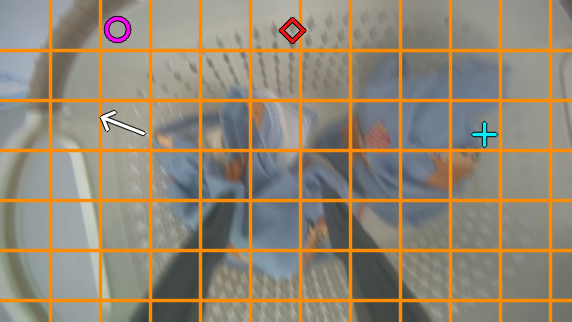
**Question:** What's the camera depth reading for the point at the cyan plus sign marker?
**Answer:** The point at the cyan plus sign marker sits about 16 centimeters away.

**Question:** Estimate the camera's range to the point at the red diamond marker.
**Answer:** Looks like 14 centimeters.

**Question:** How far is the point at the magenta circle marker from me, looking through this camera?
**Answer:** Looks like 11 centimeters.

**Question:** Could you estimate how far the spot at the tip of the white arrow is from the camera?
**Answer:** Estimated at 12 centimeters.

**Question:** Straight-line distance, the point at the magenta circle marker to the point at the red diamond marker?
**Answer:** 10 centimeters

